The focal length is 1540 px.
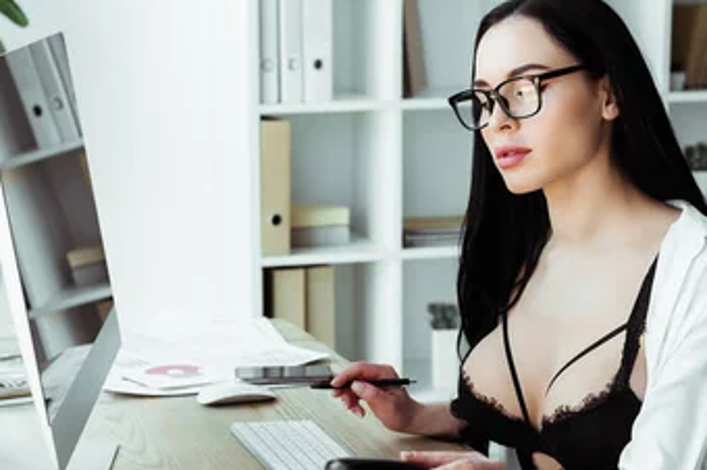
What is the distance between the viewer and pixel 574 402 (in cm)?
196

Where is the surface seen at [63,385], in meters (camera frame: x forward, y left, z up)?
(1.82, 0.34, -0.18)

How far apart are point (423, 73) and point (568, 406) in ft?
6.93

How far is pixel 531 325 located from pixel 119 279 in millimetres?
2000

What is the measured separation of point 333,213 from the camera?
3886 mm

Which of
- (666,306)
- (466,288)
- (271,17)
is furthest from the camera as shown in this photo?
(271,17)

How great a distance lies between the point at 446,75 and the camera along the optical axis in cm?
417

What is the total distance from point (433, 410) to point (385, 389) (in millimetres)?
78

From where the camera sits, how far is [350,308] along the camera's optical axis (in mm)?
4092

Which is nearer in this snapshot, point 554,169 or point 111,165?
point 554,169

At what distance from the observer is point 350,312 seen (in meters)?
4.09

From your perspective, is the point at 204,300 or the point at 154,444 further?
the point at 204,300

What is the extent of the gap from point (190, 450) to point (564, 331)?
0.52 meters

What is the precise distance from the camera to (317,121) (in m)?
4.05

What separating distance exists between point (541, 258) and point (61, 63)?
0.73m

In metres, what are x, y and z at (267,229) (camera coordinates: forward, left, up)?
(3.76, 0.21, 0.01)

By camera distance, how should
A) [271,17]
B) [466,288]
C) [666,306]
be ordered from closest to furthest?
[666,306] → [466,288] → [271,17]

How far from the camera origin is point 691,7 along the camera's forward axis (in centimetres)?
416

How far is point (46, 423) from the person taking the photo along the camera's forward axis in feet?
5.59

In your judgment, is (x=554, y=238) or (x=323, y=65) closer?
(x=554, y=238)

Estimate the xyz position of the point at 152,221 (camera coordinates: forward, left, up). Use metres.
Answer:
(3.94, 0.51, 0.03)

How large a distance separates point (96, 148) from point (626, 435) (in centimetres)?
225

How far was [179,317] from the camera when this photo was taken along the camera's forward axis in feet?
12.9
